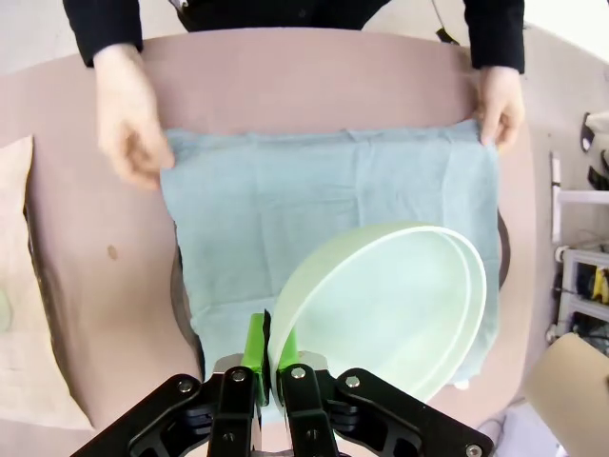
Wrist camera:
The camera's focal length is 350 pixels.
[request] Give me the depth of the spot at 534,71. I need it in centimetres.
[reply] 142.3
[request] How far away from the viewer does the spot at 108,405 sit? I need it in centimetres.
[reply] 36.0
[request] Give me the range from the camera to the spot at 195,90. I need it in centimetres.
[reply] 34.8
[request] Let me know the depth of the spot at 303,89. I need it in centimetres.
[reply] 37.0
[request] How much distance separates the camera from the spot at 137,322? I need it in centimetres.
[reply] 35.9
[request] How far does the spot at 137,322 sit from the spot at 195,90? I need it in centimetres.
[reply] 26.8
